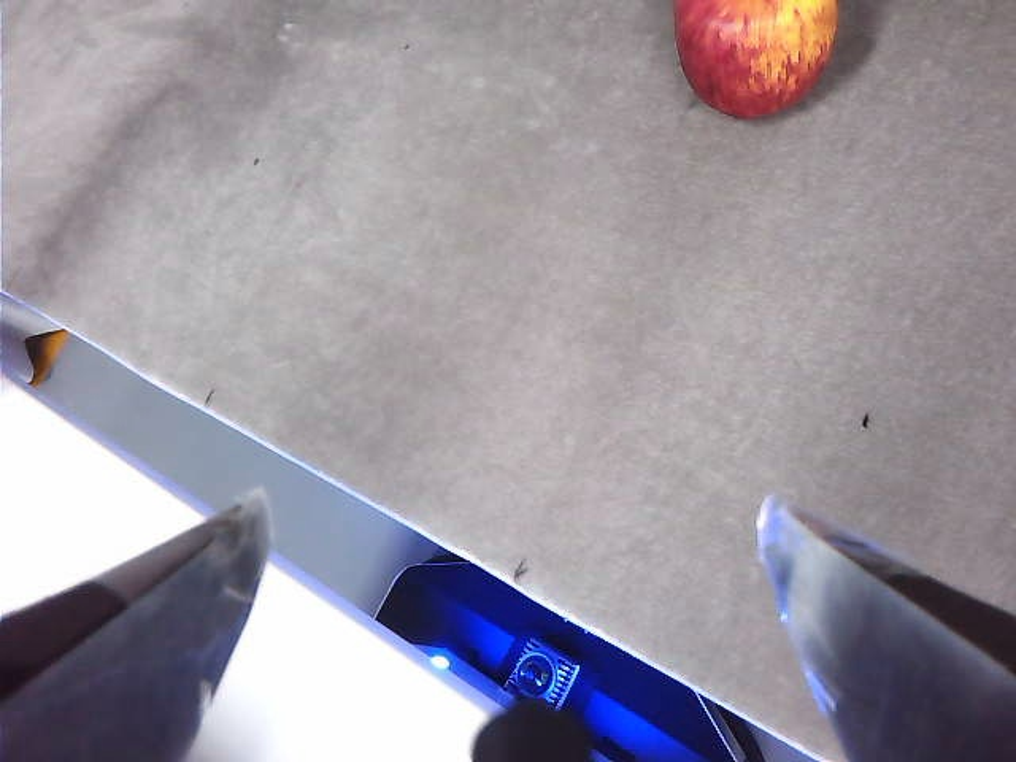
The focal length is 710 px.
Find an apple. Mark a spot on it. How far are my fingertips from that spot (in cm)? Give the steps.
Where the fingertips would meet: at (519, 516), depth: about 13.4 cm
Apple: at (758, 53), depth: about 30.8 cm
Ahead = object depth - fingertip depth = 30.8 - 13.4 = 17.4 cm
Right of the fingertips: about 10.2 cm
Down from the fingertips: about -16.5 cm
Distance = sqrt(ahead^2 + right^2 + down^2) = sqrt(17.4^2 + 10.2^2 + (-16.5)^2) = 26.1 cm
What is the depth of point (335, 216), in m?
0.43
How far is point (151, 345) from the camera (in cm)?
45.3
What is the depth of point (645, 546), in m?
0.32
